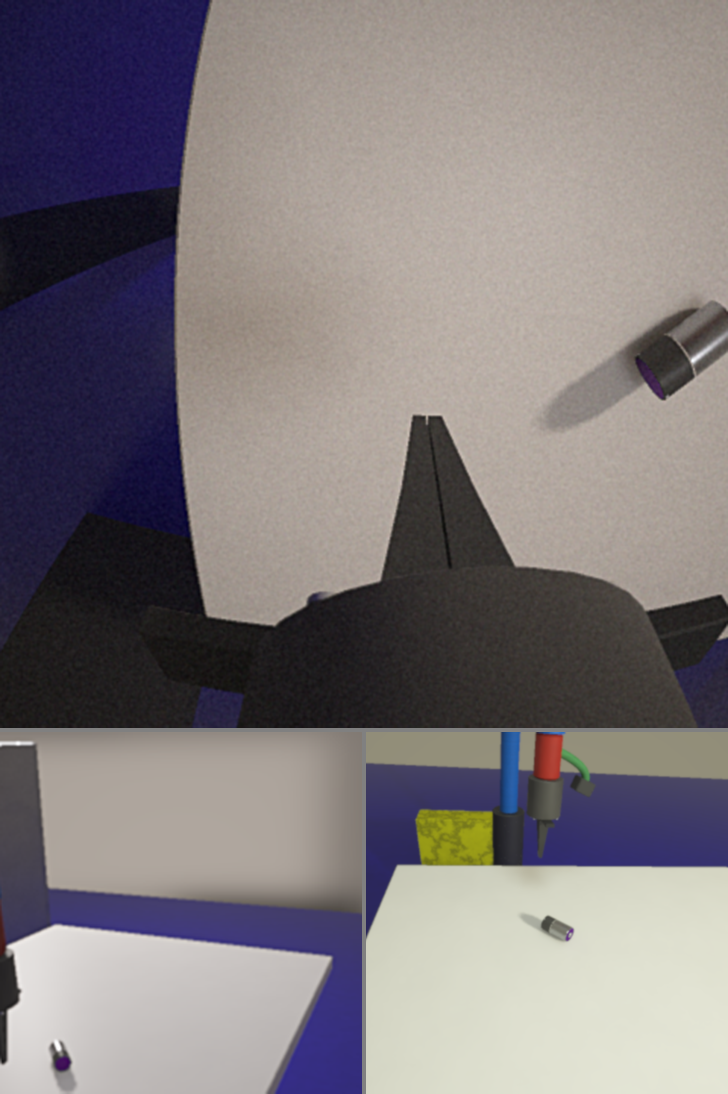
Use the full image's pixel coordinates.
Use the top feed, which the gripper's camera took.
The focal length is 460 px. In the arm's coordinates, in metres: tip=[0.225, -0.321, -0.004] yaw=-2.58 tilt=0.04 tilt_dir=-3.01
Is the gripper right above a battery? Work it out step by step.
Battery: at (687, 349)
Going straight down, the gripper lands at: (410, 332)
Offset right in the picture ≈ 0.126 m
Offset up in the picture ≈ 0.003 m
Picture right, in the arm's axes = (cos(yaw), sin(yaw)) = (cos(-2.58), sin(-2.58)) = (-0.846, -0.533)
Picture up, in the arm's axes = (-sin(yaw), cos(yaw)) = (0.533, -0.846)
Move = offset right * picture right + offset up * picture up = 0.126 * (-0.846, -0.533) + 0.003 * (0.533, -0.846) = (-0.105, -0.070) m
New position = tip + move = (0.225, -0.321) + (-0.105, -0.070) = (0.120, -0.391) m
Distance to move = sqrt((-0.105)^2 + (-0.070)^2) = 0.126 m
Lined up (within 0.02 m)? 0.126 >= 0.02, so no
